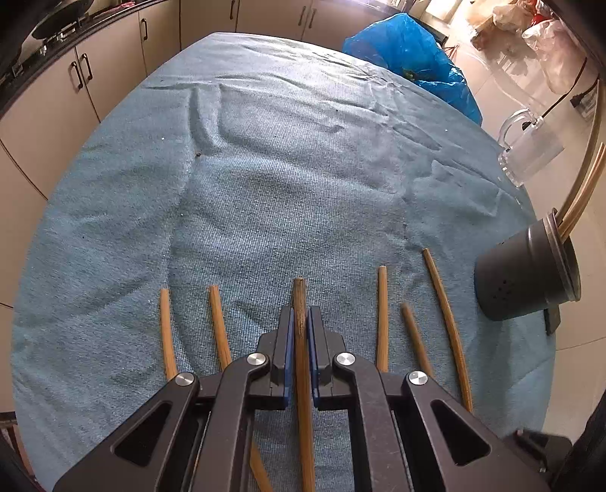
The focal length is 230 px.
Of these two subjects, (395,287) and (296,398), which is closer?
(296,398)

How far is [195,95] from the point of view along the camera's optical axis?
0.177 meters

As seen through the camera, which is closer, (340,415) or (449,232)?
(340,415)

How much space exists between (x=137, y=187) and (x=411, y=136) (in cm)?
28.1

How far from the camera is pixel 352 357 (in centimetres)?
7.9

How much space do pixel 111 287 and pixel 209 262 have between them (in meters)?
0.068

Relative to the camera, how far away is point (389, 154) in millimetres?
202

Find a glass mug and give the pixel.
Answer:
(530, 151)

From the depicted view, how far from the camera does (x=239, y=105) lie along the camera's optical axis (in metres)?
0.182

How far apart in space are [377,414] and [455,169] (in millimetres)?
290

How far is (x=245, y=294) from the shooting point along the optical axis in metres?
0.127

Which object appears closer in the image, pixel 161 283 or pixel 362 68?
pixel 161 283

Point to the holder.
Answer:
(523, 272)

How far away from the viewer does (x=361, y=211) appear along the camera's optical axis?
0.166m

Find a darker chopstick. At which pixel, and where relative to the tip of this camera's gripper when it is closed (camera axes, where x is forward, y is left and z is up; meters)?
(299,293), offset (0.003, 0.001, 0.012)

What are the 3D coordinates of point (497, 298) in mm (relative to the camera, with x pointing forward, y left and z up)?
(148, -173, -40)

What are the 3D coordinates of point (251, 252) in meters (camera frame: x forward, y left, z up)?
(0.137, 0.029, 0.001)

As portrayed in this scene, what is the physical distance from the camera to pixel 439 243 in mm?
177

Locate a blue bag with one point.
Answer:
[412, 56]

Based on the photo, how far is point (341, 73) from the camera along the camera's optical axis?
0.833 feet

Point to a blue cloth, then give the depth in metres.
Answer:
(303,169), 0.168 metres

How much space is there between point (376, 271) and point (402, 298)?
0.092 ft
